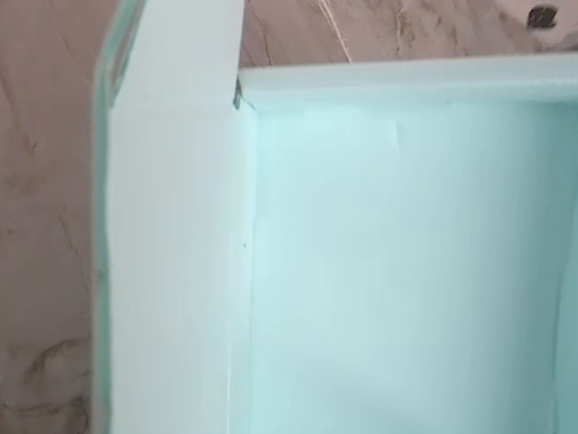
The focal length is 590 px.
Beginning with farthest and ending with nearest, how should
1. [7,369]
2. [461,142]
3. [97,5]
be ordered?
[97,5] → [461,142] → [7,369]

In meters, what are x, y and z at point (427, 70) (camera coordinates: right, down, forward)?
(0.038, -0.041, 0.199)

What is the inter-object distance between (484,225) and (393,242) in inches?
1.09

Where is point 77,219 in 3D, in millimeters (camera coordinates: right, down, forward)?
(-79, 1, 212)

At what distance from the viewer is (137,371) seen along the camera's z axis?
0.114 meters

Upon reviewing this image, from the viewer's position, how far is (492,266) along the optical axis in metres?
0.227

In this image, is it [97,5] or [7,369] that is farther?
[97,5]

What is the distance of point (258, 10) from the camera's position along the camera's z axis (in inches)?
13.18

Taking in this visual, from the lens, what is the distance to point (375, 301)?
231mm

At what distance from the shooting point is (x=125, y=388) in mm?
99

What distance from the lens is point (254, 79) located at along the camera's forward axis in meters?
0.194

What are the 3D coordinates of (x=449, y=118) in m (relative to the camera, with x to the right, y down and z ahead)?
(0.048, -0.030, 0.220)

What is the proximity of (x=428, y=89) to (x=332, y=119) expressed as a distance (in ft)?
0.106

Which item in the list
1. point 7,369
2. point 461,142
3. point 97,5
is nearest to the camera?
point 7,369

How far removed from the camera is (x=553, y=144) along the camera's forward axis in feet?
0.709

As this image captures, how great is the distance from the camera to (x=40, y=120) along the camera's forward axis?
207 millimetres

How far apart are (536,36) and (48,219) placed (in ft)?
2.226

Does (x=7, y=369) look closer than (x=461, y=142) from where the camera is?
Yes

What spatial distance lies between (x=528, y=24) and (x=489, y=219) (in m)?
0.579

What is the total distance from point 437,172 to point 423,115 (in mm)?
19

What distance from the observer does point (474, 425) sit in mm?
234

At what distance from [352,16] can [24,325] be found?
306mm
